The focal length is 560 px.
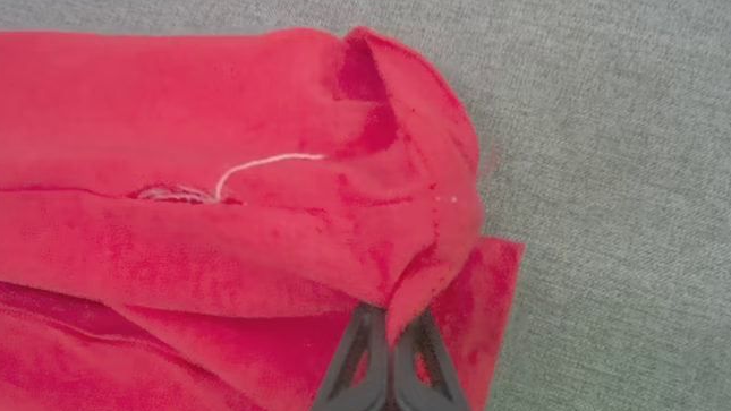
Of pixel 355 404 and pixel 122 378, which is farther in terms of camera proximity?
pixel 122 378

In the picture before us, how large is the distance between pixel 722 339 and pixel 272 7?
0.169 m

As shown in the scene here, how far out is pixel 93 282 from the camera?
15.6 cm

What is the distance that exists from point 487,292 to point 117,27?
15.7 centimetres

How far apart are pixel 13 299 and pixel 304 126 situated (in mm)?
105

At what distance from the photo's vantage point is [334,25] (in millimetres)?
187

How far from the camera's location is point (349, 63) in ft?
0.535

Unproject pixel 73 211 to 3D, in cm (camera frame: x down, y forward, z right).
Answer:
(0.2, 15.6, -8.1)

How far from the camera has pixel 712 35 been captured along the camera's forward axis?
166 millimetres

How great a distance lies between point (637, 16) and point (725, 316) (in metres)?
0.093

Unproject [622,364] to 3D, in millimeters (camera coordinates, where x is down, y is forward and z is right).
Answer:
(41, 141, 67)

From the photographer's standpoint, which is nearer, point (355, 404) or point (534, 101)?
point (355, 404)

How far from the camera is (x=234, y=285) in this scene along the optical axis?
142mm

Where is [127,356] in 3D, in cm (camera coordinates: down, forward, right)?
(4.4, 16.1, -6.9)

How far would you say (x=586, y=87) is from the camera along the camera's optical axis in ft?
0.546

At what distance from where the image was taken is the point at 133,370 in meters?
0.159

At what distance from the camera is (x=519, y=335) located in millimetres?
147

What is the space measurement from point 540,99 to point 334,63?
61mm

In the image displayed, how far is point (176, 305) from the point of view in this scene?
14.9 cm

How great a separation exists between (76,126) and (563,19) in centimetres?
15.5
